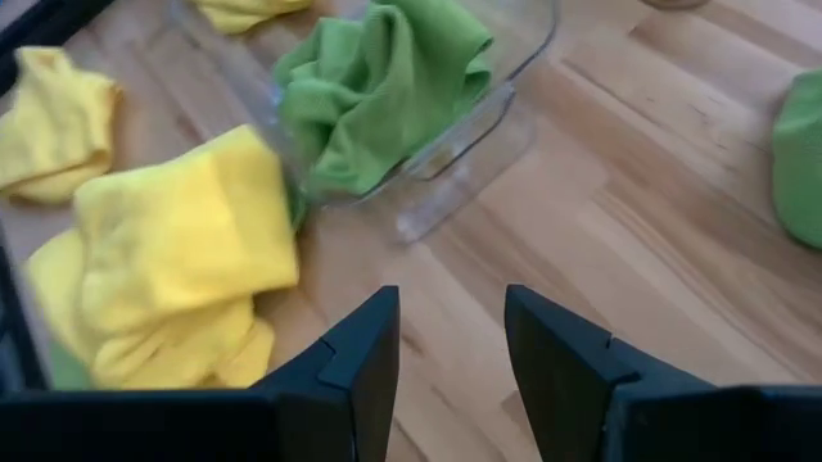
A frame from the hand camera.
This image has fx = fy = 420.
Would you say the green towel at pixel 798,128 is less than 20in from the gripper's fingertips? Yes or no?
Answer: Yes
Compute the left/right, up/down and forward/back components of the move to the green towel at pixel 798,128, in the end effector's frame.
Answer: Right: 205mm; up: 28mm; forward: 145mm.
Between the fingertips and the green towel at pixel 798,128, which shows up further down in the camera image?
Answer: The fingertips.
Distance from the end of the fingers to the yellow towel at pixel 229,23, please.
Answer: Roughly 444mm.
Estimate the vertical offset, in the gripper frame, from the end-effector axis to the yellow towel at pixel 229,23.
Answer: Up: 107mm.
